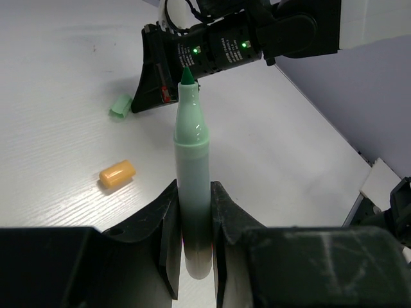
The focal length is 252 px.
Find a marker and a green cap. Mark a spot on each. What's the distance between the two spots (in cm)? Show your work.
Marker: at (192, 161), depth ≈ 9.9 cm
Green cap: at (120, 106), depth ≈ 37.7 cm
Gap across the image ≈ 14.8 cm
Depth gap = 37.7 - 9.9 = 27.8 cm
Distance = √(gap across the image² + depth gap²) = √(14.8² + 27.8²) = 31.5 cm
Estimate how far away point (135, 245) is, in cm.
4.2
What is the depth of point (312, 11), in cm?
23.1
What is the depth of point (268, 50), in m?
0.259
